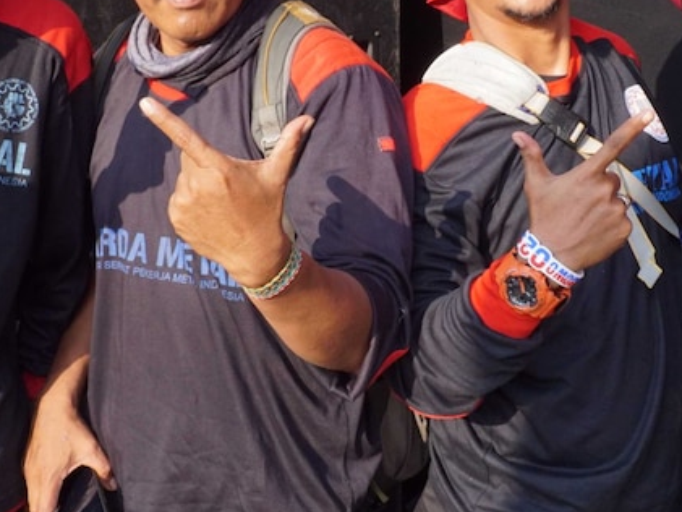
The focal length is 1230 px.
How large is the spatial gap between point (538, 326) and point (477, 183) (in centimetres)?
35

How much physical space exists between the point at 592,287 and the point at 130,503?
101 centimetres

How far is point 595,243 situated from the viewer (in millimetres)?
2080

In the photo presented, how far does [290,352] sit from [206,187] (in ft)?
1.87

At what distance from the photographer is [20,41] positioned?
2.47 metres

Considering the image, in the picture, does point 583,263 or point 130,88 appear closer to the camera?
point 583,263

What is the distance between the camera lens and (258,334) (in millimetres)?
2336

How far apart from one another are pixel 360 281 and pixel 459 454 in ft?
2.03

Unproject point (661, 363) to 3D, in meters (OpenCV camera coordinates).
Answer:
(0.65, 0.22, 2.49)

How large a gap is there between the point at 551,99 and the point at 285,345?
72 cm

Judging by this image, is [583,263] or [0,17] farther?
[0,17]

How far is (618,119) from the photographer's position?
8.24 feet

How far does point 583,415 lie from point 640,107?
643mm

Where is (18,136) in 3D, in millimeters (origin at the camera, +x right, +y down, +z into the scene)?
(-637, -236, 2429)

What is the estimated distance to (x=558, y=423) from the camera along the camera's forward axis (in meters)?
2.42

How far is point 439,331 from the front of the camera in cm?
224

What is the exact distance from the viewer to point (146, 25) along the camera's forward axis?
2.56 metres

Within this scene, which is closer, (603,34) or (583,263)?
(583,263)

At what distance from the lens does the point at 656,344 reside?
2489 mm

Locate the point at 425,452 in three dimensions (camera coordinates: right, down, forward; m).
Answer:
(0.18, 0.41, 2.60)

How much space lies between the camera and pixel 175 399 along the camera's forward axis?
2.40m
